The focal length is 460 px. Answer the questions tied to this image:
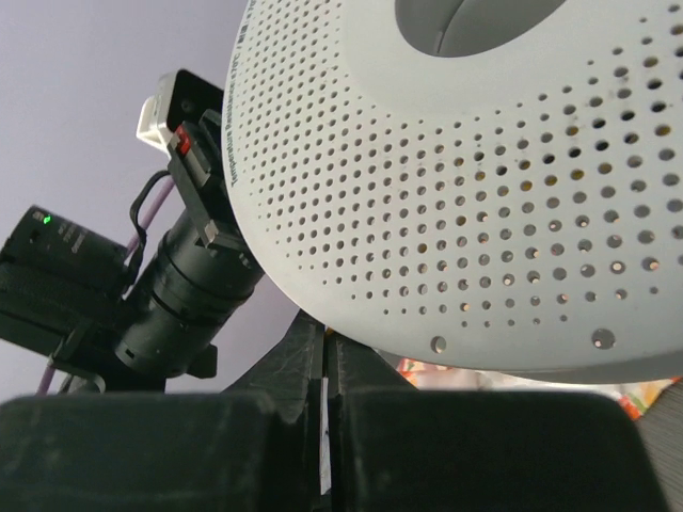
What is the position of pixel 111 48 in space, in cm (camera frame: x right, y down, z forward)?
(-29.5, -26.6, 58.7)

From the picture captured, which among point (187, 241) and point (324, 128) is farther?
point (187, 241)

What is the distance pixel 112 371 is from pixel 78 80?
472 mm

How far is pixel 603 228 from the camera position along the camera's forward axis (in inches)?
3.17

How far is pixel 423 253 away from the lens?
10.2cm

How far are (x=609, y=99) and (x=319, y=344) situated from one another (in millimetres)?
78

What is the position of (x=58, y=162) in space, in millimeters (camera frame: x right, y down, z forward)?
(-363, -120, 585)

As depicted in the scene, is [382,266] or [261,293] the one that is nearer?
[382,266]

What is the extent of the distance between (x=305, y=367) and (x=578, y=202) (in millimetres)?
61

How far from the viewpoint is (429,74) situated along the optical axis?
11.1 centimetres

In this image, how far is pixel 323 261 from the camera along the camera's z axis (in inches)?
4.50

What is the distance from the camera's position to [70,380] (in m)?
0.27

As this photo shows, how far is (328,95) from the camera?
0.13 metres

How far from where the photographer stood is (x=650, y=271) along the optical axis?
0.07 meters

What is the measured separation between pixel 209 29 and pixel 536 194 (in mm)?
652

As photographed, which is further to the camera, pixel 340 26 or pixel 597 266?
pixel 340 26

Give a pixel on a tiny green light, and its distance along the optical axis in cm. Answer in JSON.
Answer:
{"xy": [47, 220], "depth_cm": 24.0}

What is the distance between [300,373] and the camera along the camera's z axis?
89mm

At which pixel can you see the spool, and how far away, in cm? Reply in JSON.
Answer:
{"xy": [530, 192], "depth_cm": 9.0}
